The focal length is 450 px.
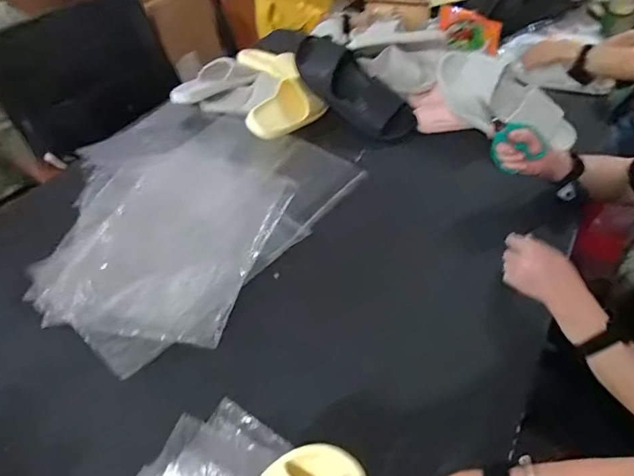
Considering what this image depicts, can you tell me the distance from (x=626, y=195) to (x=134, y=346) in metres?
0.952

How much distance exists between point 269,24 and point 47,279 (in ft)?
4.155

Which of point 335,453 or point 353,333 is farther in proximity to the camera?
point 353,333

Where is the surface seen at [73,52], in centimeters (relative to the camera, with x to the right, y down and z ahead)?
(-66.6, -50.6, 125.1)

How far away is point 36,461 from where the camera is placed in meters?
0.586

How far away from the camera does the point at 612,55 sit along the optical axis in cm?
125.0

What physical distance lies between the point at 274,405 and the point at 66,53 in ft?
3.625

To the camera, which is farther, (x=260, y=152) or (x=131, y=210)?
(x=260, y=152)

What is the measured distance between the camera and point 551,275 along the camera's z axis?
0.642 meters

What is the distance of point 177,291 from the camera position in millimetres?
738

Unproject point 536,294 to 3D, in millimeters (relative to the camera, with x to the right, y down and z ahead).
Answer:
(332, 86, 668)

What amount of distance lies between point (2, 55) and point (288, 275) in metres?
0.968

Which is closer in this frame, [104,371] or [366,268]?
[104,371]

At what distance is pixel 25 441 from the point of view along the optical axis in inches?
23.38

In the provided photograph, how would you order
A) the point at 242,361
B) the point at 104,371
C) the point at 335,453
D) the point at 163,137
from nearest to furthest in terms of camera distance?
the point at 335,453 → the point at 104,371 → the point at 242,361 → the point at 163,137

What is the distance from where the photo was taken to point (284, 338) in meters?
0.781

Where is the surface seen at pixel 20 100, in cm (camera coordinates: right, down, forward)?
(-78.2, -36.3, 121.2)

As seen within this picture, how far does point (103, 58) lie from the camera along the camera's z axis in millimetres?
1299

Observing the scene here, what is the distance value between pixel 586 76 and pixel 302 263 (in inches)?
42.62

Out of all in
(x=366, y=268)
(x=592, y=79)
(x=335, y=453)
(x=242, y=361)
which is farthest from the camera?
(x=592, y=79)

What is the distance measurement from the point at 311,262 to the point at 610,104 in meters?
1.167

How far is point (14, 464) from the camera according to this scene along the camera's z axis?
0.578m

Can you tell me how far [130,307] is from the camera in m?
0.715
